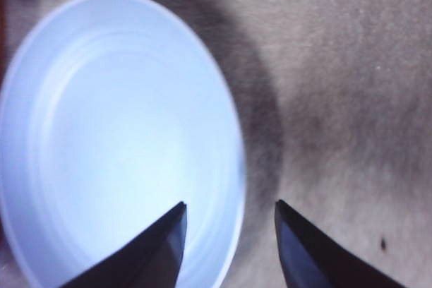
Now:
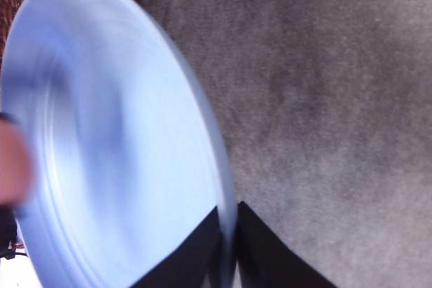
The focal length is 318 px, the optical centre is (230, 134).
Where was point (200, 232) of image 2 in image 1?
on the gripper
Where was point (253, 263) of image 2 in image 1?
on the gripper
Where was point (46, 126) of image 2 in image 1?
out of view
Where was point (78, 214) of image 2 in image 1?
out of view
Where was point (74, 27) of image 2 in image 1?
out of view
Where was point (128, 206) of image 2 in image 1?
out of view
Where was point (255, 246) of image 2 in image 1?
on the gripper
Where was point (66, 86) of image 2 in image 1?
out of view
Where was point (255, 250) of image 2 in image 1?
on the gripper
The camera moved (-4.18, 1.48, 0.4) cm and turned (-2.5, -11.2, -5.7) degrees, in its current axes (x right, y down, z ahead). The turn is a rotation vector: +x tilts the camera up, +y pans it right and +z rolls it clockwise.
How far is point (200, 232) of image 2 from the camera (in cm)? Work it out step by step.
Match in image 1: it moves with the camera, so can't triangulate
Depth by eye ≈ 9.6 cm
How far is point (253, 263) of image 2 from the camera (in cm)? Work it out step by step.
Match in image 1: it moves with the camera, so can't triangulate
Depth by eye ≈ 8.0 cm
